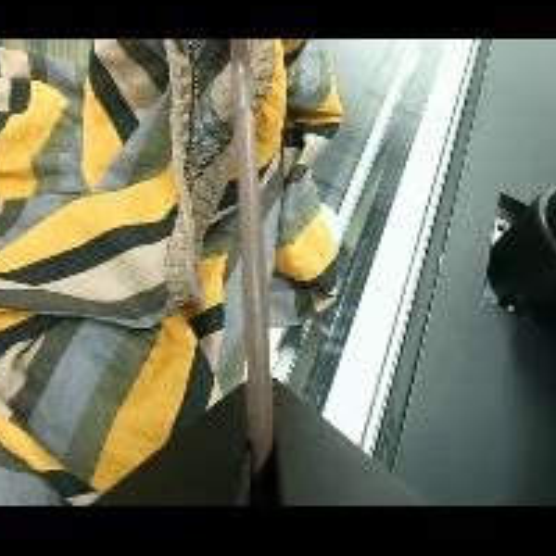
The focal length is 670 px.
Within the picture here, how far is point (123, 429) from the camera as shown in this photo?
340mm

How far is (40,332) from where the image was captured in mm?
363

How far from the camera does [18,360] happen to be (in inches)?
14.07

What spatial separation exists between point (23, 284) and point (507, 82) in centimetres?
64.9

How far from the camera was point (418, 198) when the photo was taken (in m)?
0.611

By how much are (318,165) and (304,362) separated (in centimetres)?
21.1

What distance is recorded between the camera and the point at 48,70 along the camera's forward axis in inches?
20.13

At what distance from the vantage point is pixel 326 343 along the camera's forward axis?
0.468 meters

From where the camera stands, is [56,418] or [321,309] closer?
[56,418]

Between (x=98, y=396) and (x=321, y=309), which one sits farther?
(x=321, y=309)

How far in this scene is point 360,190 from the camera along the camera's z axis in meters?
0.590

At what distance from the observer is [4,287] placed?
366 mm

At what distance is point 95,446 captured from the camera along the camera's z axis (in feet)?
1.093

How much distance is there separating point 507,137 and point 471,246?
0.647 ft

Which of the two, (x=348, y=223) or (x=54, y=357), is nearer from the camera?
(x=54, y=357)

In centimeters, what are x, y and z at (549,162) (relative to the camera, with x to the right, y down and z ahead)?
(28.9, -12.3, 72.5)

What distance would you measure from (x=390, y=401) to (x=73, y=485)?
223 millimetres

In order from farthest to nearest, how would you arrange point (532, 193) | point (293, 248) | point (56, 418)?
point (532, 193), point (293, 248), point (56, 418)

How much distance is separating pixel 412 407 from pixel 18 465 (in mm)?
261

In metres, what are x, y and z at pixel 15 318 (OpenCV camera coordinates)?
(-0.145, 0.022, 0.364)

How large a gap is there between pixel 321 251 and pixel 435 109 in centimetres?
31.4

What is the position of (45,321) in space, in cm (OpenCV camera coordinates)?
(-12.9, 2.4, 36.6)

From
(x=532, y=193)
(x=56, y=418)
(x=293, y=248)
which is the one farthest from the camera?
(x=532, y=193)
